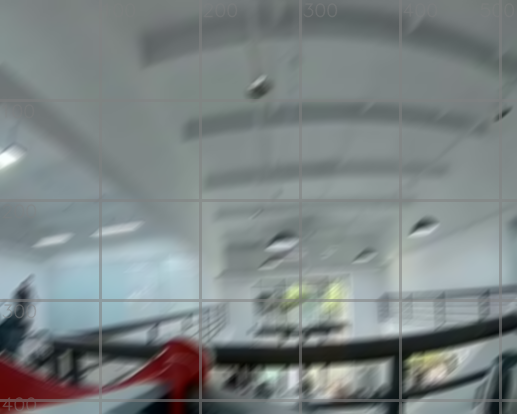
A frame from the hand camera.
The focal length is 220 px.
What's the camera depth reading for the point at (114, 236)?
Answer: 5.36 metres
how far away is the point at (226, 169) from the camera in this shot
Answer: 4.65 metres
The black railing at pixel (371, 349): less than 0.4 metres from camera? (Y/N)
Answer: N
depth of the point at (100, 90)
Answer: 1.36 metres
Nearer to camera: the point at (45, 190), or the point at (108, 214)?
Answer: the point at (45, 190)
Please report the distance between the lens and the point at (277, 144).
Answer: 4.14 metres
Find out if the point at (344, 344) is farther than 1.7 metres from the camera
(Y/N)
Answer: N
